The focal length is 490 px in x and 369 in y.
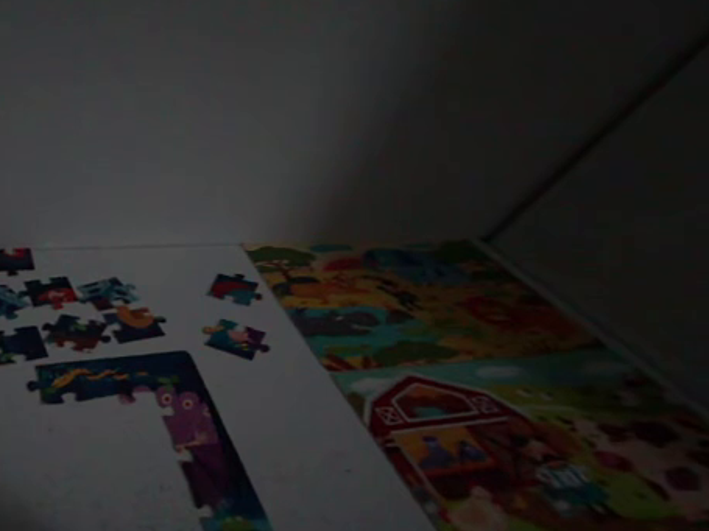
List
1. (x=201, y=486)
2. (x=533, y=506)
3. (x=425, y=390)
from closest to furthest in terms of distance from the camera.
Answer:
(x=201, y=486)
(x=533, y=506)
(x=425, y=390)

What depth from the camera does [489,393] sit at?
51.0 centimetres

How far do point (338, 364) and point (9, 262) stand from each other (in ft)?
1.131

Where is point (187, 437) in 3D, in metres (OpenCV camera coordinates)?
(-0.110, 0.166, 0.332)

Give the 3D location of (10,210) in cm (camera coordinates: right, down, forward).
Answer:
(-33.9, -8.6, 42.9)

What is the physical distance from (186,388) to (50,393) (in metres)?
0.109

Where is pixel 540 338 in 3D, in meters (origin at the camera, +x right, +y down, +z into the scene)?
(0.174, 0.103, 0.628)

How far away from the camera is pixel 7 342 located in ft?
1.080

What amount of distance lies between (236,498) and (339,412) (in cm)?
12.9

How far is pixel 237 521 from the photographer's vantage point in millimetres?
296

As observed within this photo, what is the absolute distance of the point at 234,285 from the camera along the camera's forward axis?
1.666 feet

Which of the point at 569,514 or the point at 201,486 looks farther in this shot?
the point at 569,514

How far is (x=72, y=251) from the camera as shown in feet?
1.506

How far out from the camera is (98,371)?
13.57 inches

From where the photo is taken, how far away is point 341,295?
1.841 ft

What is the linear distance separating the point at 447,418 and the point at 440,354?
96 millimetres

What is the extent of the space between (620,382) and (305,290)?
1.002 ft

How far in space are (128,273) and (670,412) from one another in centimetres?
51.9

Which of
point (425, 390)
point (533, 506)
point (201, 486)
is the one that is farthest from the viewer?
point (425, 390)

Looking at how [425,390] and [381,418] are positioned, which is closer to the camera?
[381,418]

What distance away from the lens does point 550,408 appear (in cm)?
52.4

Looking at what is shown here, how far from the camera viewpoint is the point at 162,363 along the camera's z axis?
0.380 metres
